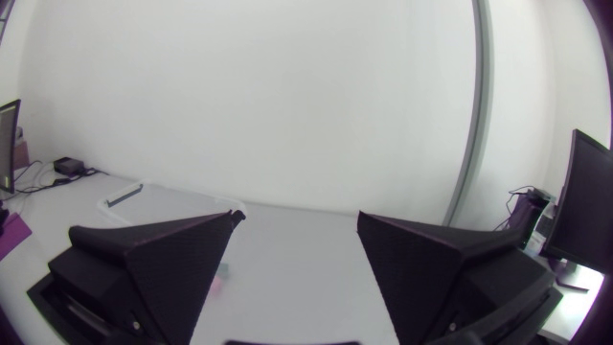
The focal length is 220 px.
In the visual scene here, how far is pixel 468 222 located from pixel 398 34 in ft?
3.186

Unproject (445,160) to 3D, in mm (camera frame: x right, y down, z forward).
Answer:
(621, -4, 764)

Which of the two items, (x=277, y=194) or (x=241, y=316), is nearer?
(x=241, y=316)

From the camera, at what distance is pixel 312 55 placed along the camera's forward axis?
2.174 ft

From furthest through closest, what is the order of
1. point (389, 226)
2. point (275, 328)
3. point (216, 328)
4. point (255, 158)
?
1. point (255, 158)
2. point (275, 328)
3. point (216, 328)
4. point (389, 226)

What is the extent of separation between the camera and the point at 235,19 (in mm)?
621

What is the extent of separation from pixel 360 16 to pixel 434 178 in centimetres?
69.8

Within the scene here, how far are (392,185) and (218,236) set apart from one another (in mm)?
812

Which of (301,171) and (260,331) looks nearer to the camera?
(260,331)

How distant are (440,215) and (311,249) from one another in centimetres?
67.3

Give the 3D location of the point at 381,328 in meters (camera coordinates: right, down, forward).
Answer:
(0.167, 0.332, 0.316)

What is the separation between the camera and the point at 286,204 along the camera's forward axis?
808 millimetres

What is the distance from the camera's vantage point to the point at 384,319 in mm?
337

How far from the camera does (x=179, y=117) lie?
2.343ft

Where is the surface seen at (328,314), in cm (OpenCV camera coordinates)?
(6.1, 30.7, 35.6)

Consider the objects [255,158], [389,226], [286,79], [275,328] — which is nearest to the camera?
[389,226]

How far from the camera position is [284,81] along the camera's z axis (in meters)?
0.688

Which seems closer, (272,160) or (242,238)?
(242,238)

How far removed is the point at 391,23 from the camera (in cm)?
62.2

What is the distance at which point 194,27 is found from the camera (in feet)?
2.040

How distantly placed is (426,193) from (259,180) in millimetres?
689

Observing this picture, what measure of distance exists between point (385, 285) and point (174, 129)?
2.758 ft

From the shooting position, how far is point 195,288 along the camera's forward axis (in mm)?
64
